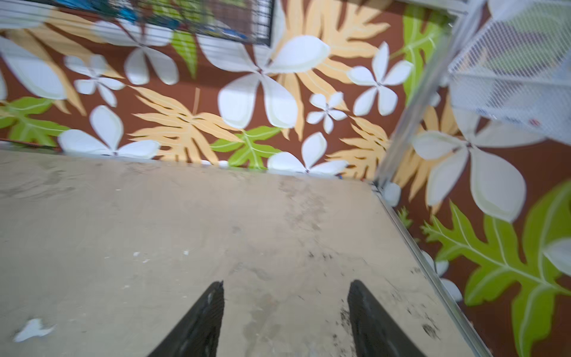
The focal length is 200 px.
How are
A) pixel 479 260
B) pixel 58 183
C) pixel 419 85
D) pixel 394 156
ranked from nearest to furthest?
1. pixel 479 260
2. pixel 58 183
3. pixel 419 85
4. pixel 394 156

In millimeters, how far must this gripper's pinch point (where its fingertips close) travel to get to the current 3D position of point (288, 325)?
213

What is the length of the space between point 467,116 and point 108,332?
63.5 centimetres

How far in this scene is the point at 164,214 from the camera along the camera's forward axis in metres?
0.371

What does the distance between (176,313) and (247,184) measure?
0.895 ft

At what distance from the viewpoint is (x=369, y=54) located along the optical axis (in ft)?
1.416

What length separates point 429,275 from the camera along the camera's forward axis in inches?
14.38

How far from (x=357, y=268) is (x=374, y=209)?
0.576 ft

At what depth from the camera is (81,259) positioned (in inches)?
11.31

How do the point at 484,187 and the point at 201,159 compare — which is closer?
the point at 484,187

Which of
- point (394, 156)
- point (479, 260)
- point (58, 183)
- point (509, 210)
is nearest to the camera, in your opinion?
point (509, 210)

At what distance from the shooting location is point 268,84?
450mm

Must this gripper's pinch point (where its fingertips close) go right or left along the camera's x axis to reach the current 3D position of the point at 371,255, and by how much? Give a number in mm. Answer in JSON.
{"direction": "right", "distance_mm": 162}

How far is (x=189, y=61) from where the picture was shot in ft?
1.360

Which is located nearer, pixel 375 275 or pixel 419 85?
pixel 375 275

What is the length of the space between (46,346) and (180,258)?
145 millimetres

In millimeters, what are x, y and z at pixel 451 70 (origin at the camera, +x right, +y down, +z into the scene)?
(353, -212, 421)

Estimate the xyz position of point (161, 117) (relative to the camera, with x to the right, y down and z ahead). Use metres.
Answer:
(-0.291, -0.133, 0.472)

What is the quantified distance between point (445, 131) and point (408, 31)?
20.9 cm

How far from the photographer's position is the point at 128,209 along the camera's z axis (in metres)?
0.367

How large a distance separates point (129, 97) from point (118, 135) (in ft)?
0.342

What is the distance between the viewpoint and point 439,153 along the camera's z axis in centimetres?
43.9

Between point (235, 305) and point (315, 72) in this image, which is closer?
point (235, 305)

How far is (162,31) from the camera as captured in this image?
384mm

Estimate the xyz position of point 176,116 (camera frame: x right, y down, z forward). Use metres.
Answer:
(-0.255, -0.136, 0.474)

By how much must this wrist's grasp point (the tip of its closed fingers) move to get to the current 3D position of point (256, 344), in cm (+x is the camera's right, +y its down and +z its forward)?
(-3.4, 13.8, 14.9)

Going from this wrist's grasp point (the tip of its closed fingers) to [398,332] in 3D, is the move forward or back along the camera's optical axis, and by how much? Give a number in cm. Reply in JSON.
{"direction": "back", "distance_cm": 3.1}
